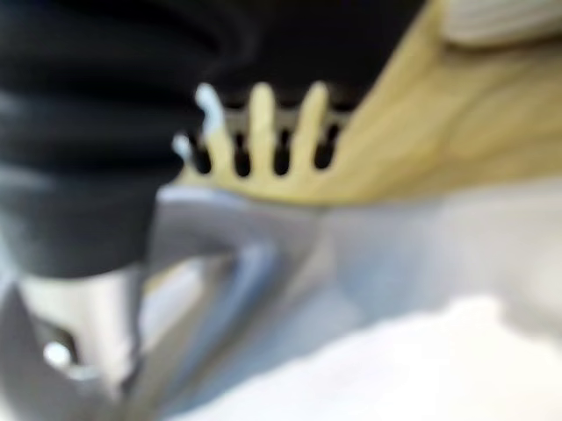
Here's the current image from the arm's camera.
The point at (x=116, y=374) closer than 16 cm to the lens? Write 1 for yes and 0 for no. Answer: 1
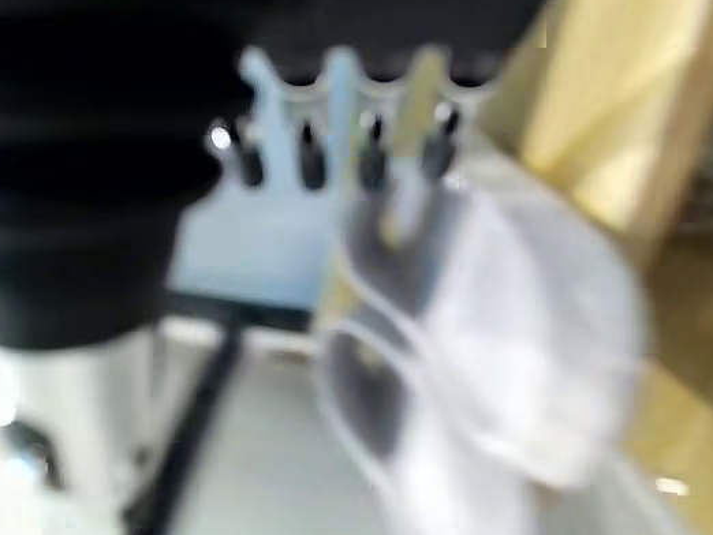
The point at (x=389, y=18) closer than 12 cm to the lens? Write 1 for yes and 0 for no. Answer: 1
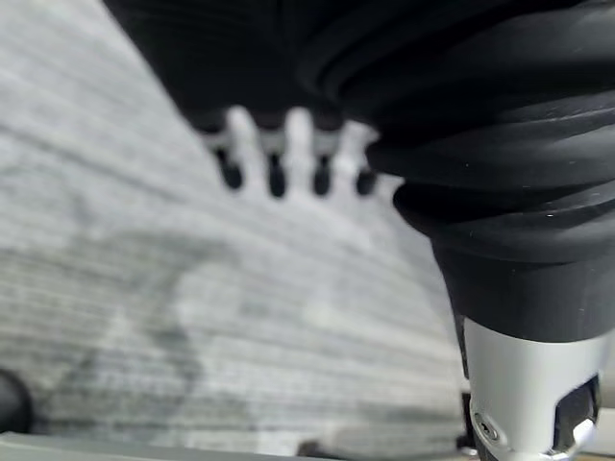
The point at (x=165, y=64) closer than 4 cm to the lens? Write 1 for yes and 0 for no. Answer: 0
